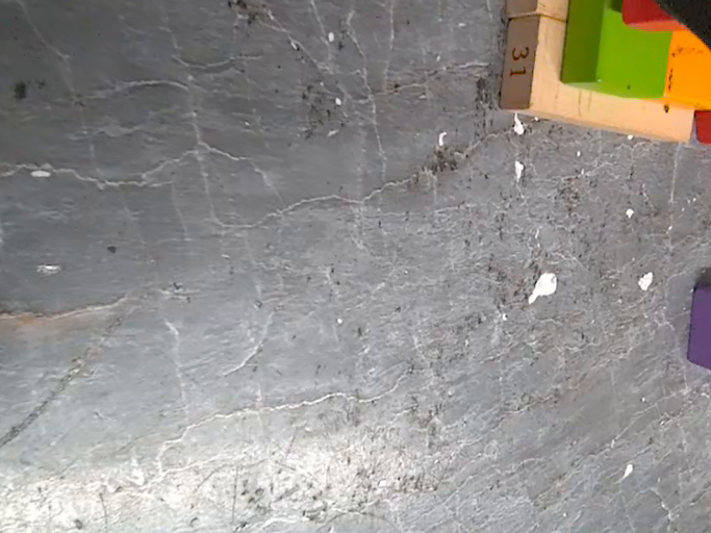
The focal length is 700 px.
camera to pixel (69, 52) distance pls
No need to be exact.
16 centimeters

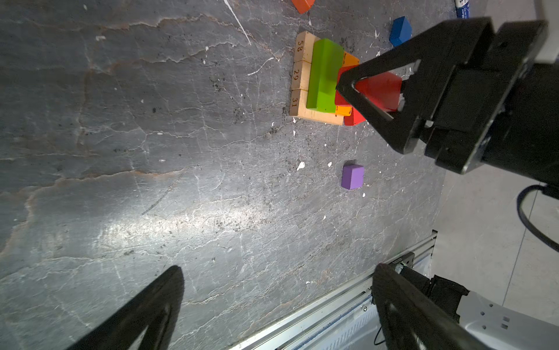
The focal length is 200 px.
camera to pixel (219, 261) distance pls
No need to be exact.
19 centimeters

